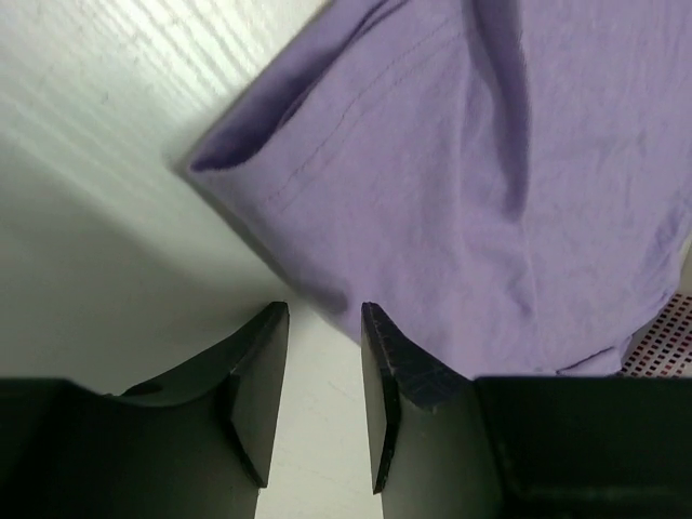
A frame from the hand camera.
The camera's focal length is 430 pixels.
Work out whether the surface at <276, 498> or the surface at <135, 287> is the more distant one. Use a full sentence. Of the two, the surface at <276, 498> and the surface at <135, 287>, the farther is the surface at <276, 498>.
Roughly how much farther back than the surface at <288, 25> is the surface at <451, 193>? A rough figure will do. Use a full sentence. In this image, the surface at <451, 193> is behind the surface at <288, 25> by roughly 6 centimeters.
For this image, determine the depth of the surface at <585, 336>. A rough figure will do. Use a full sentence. Looking through the camera, the surface at <585, 336> is about 45 centimeters away.
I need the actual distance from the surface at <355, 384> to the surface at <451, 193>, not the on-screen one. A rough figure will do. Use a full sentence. From the surface at <355, 384> to the surface at <451, 193> it is 10 centimeters.
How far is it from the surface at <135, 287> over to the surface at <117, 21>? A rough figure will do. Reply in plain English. Straight-line distance, the surface at <135, 287> to the surface at <117, 21>: 6 centimeters.
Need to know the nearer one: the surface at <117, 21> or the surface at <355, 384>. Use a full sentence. When the surface at <117, 21> and the surface at <355, 384> are compared by distance to the camera, the closer is the surface at <117, 21>.
